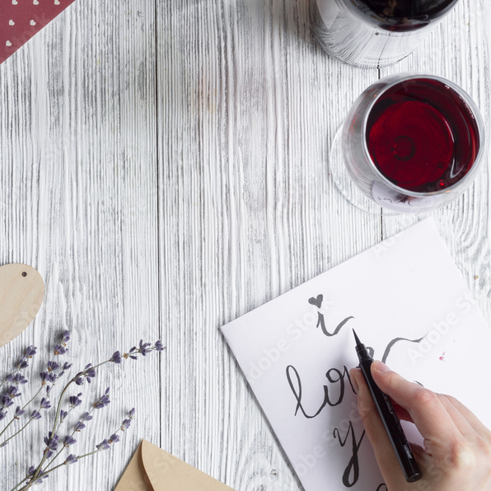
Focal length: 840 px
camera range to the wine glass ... 50 cm.
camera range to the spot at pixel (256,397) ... 56 cm.
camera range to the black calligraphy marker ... 54 cm.
